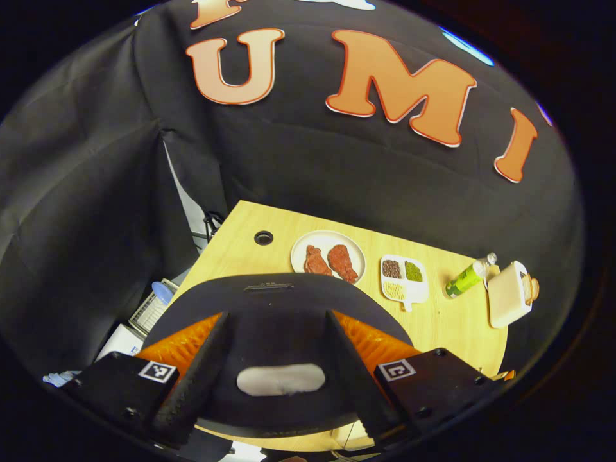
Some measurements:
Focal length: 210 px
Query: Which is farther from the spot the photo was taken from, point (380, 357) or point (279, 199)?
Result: Point (279, 199).
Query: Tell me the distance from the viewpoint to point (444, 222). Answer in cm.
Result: 53.3 cm.
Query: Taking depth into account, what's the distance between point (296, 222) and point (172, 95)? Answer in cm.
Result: 72.1 cm.
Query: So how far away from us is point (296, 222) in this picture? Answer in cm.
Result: 65.0 cm.
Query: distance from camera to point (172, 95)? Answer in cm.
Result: 46.7 cm.
